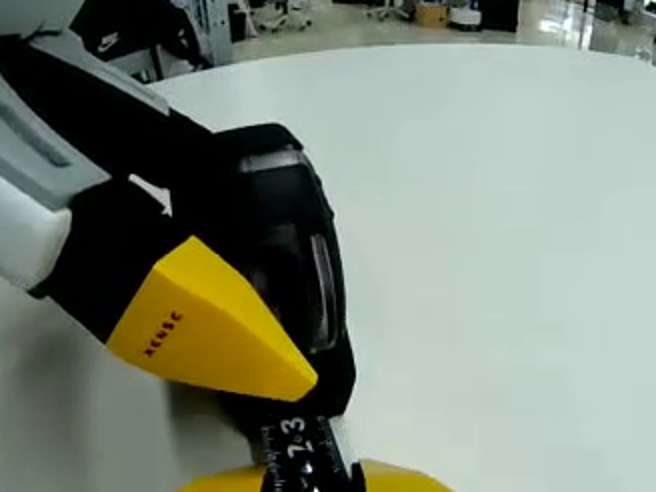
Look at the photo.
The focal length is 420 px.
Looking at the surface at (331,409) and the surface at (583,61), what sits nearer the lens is the surface at (331,409).
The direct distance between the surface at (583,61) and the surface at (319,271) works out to 73.1cm.
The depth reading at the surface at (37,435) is 13.0cm.
